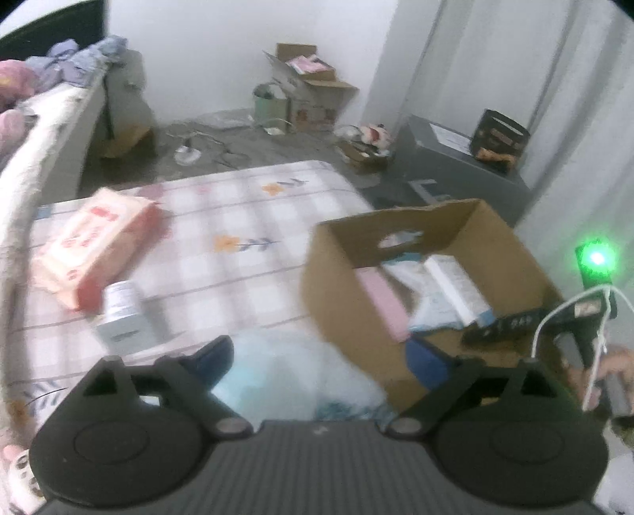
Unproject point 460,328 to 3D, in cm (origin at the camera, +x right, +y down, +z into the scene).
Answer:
(17.1, 7.0, 33.6)

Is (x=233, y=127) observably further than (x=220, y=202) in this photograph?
Yes

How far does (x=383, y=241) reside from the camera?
1.139 feet

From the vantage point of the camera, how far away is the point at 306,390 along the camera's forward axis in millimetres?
192

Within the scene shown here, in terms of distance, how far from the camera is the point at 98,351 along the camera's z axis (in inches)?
9.98

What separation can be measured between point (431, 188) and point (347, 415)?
2.019 feet

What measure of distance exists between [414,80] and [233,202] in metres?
1.433

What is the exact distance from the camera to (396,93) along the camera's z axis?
4.451 ft

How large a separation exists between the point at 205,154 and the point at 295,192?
1033mm

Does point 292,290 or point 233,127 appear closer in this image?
point 292,290

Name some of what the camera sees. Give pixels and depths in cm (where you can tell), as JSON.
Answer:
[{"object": "cream blanket", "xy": [23, 190]}, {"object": "small white jar-like pack", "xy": [122, 312], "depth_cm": 23.5}, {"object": "checked bedsheet", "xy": [237, 221], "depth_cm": 41.4}, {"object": "pink tissue pack", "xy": [91, 246], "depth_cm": 27.4}, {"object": "cardboard box", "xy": [340, 277], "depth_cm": 25.3}, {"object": "pale blue-white soft pack", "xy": [293, 376], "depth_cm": 19.6}]

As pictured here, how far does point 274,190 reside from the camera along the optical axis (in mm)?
474

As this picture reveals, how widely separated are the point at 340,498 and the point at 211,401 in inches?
1.75

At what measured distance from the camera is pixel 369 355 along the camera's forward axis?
0.758 ft

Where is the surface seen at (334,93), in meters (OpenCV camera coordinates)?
(0.064, -0.949, 1.378)

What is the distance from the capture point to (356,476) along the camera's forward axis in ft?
0.147

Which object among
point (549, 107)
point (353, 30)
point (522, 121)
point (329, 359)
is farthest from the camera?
point (353, 30)

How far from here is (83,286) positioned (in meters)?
0.253
